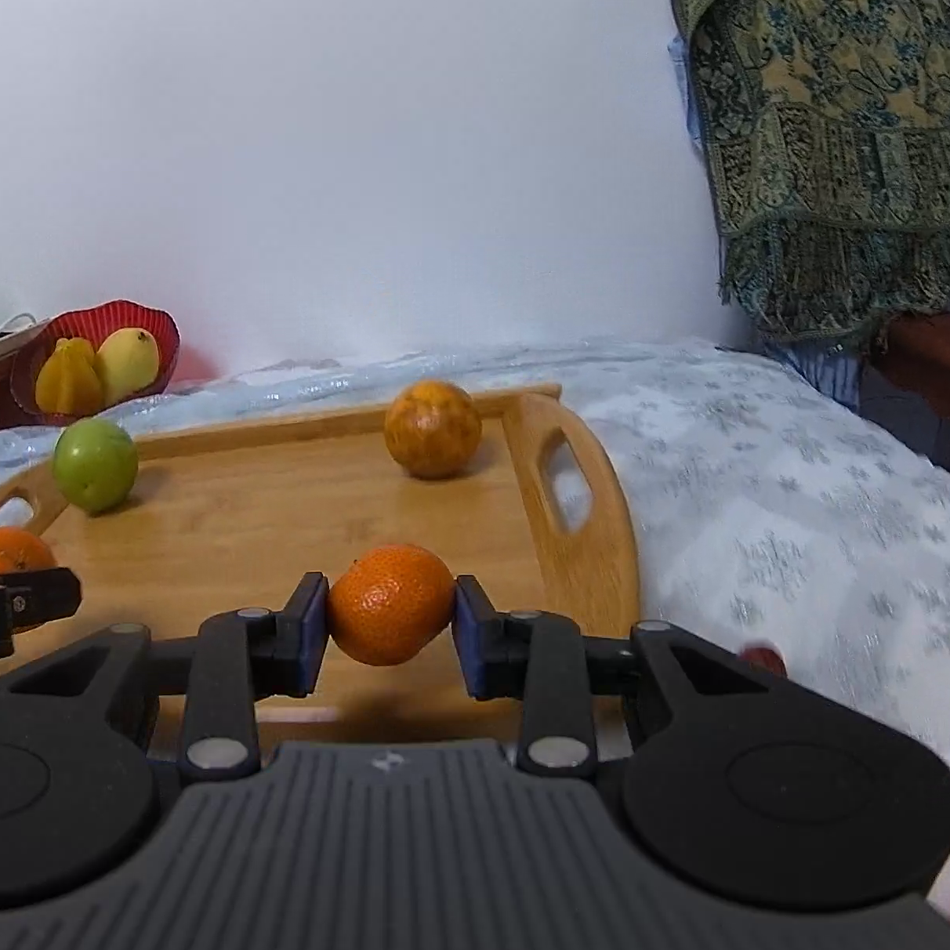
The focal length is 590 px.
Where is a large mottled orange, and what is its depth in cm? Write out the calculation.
Location: (429, 421)
Opposite edges: (401, 465), (465, 392)
Span in pixels = √((465 - 401)² + (465 - 392)²) = 97 px
True span ≈ 5.1 cm
Depth = focal length × true span / span in pixels = 590 × 5.1 / 97 = 31.0 cm
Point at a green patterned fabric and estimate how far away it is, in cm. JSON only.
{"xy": [795, 123], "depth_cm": 46.0}
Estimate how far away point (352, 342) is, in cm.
75.6
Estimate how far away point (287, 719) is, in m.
0.164
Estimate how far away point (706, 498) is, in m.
0.276
